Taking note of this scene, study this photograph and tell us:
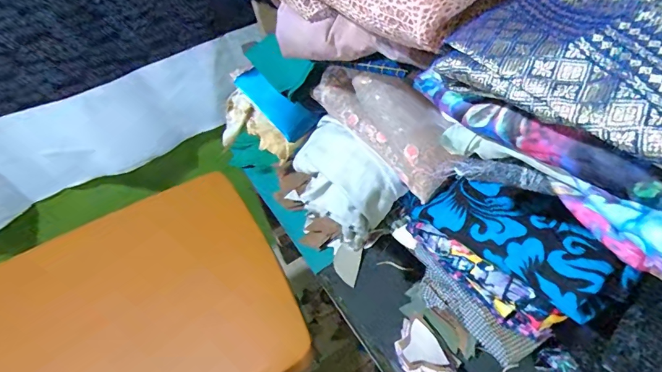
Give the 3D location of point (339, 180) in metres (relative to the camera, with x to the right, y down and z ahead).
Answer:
(0.012, -0.007, 0.536)

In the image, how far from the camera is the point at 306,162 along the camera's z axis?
1.873 ft

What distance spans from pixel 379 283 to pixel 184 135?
0.725 meters

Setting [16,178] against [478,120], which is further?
[16,178]

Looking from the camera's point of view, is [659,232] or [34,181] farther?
[34,181]

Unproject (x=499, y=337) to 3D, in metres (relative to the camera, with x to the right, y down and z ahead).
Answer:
(0.170, 0.152, 0.404)

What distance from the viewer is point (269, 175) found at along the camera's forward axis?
1026 millimetres

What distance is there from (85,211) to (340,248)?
0.783m

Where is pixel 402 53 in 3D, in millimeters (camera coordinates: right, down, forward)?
(67, -124, 369)

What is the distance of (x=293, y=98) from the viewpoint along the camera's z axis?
0.606 metres

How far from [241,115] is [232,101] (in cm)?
3.2

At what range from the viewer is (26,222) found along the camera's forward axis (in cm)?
110.1

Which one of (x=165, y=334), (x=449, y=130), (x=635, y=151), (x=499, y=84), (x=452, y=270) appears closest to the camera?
(x=635, y=151)

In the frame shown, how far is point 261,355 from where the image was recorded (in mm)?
722

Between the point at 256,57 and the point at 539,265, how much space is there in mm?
497

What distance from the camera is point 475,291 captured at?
0.428 m

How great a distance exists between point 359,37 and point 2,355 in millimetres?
561

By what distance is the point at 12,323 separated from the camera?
524mm

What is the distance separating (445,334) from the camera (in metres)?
0.671

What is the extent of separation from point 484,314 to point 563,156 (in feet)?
0.822

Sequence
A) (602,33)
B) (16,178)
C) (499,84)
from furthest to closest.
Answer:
(16,178)
(499,84)
(602,33)

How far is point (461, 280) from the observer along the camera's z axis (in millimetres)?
439

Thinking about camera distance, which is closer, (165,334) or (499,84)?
(499,84)
